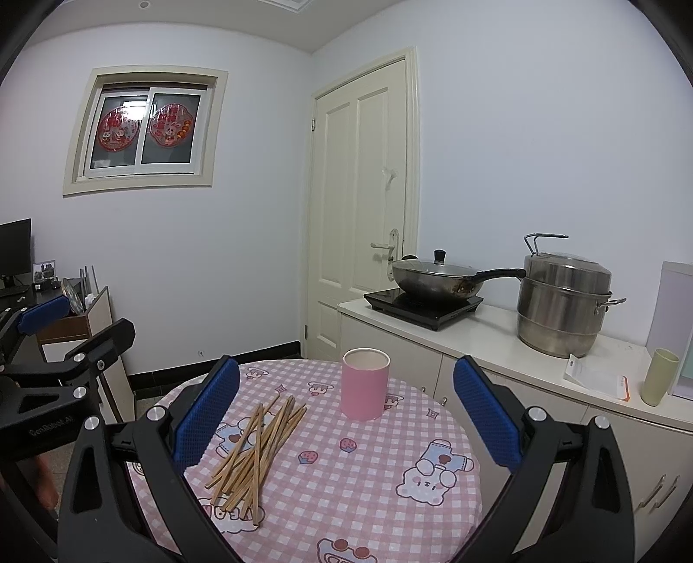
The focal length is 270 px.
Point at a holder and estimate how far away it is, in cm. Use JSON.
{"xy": [365, 383], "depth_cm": 40.9}
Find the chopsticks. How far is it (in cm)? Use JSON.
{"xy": [260, 451], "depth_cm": 32.3}
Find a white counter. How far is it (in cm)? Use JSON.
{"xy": [498, 347], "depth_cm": 57.7}
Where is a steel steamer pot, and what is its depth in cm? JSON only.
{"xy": [561, 303], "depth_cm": 47.3}
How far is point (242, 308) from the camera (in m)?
1.764
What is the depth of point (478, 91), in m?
0.817
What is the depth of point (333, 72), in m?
1.491
